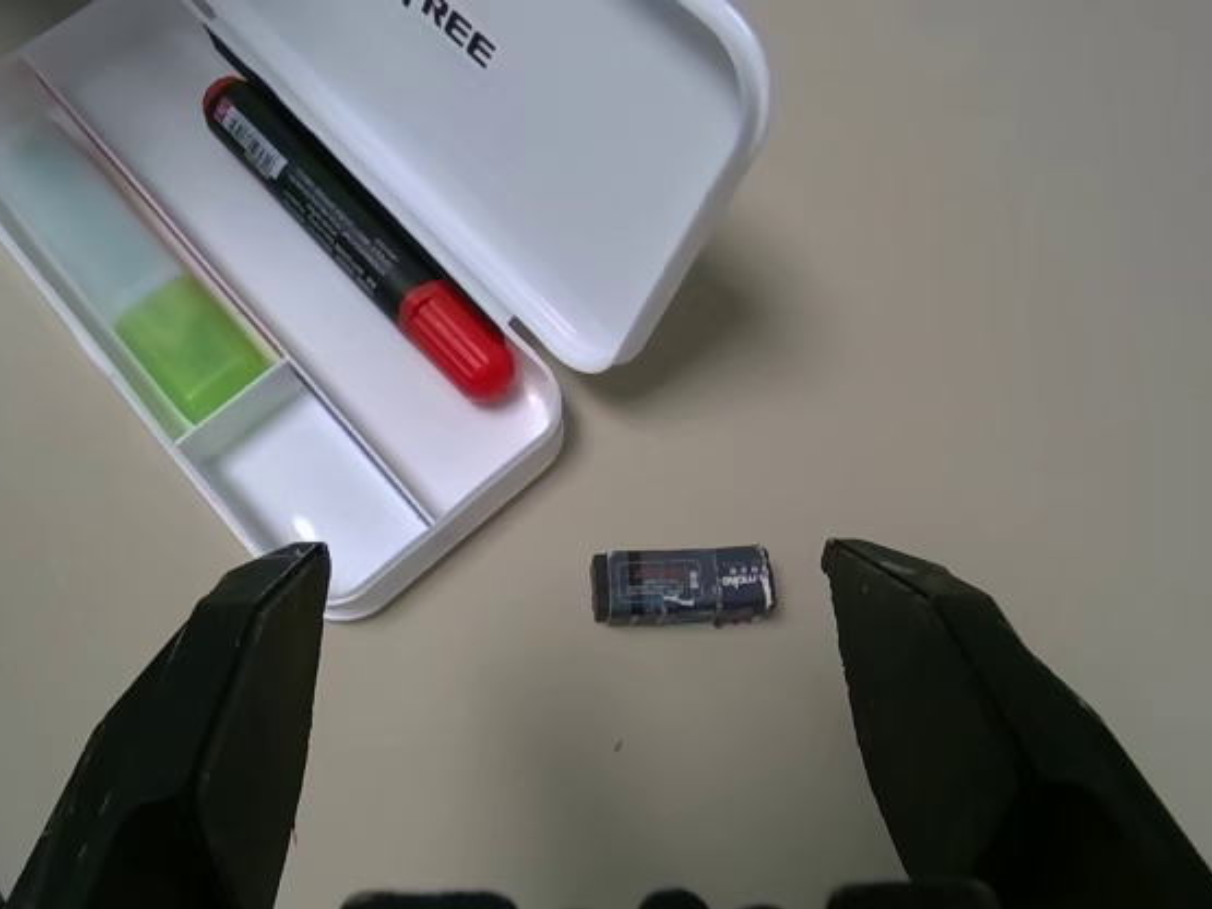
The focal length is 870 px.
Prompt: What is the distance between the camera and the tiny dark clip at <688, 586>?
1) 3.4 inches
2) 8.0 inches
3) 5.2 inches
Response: 2

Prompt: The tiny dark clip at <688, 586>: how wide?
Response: 0.7 inches

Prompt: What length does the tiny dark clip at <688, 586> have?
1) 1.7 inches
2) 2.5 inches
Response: 1

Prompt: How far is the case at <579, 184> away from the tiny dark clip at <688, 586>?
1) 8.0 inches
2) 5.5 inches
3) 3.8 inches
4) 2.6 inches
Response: 3

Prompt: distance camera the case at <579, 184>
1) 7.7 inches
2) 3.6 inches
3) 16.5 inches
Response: 1

